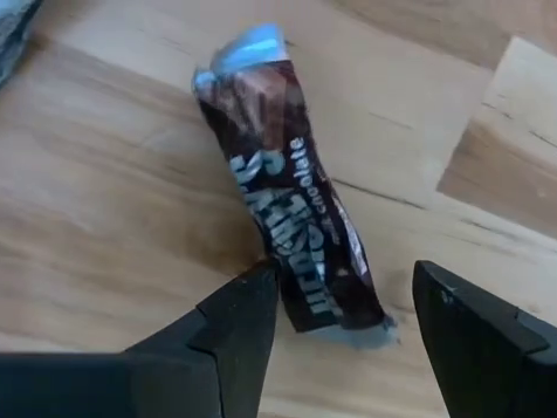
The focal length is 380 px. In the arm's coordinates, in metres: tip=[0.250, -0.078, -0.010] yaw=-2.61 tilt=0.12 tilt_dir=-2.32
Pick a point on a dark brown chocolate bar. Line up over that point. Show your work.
Dark brown chocolate bar: at (294, 239)
Spot straight below the gripper: (350, 279)
Gap right in the picture ≈ -0.017 m
Gap up in the picture ≈ 0.019 m
Picture right, in the arm's axes = (cos(yaw), sin(yaw)) = (cos(-2.61), sin(-2.61)) = (-0.862, -0.507)
Picture up, in the arm's axes = (-sin(yaw), cos(yaw)) = (0.507, -0.862)
Move = gap right · picture right + gap up · picture up = -0.017 · (-0.862, -0.507) + 0.019 · (0.507, -0.862) = (0.024, -0.008) m
New position = tip + move = (0.250, -0.078) + (0.024, -0.008) = (0.274, -0.086) m
Distance to move = √(0.024² + (-0.008)²) = 0.025 m
Lined up already (within 0.02 m)? 0.025 ≥ 0.02, so no
